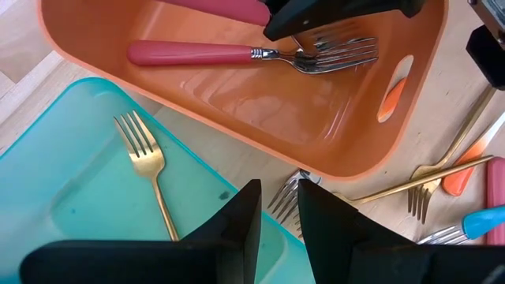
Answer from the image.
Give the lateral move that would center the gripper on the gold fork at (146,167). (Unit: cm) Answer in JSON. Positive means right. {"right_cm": -9.6}
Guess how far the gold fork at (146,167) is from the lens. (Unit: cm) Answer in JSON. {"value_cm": 20.0}
